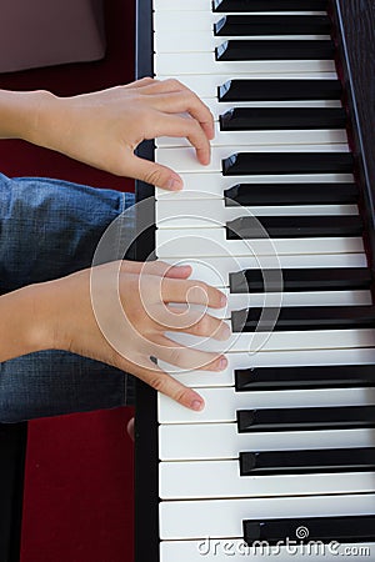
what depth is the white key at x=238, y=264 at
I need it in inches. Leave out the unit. 31.3
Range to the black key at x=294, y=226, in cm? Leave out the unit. 80.0
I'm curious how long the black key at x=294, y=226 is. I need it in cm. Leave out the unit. 9.2
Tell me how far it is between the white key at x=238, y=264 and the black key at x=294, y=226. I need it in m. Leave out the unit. 0.046
